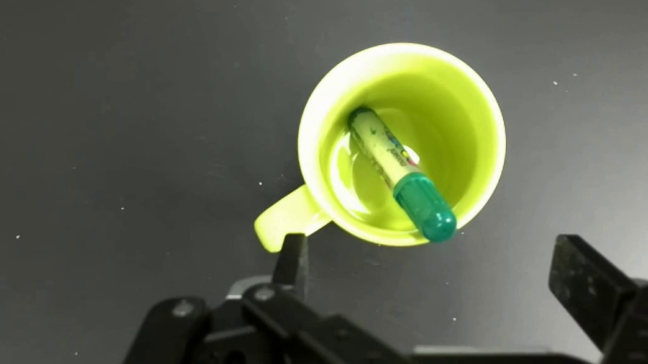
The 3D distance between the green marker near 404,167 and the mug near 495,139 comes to 4 centimetres.
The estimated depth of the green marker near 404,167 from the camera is 20 centimetres.
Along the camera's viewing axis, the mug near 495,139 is 19 centimetres out.
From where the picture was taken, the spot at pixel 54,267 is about 30 centimetres away.
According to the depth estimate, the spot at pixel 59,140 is 30 centimetres from the camera.
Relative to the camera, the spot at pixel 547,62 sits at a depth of 28 centimetres.
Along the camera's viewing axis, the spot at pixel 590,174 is 27 centimetres out.
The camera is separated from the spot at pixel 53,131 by 30 centimetres.
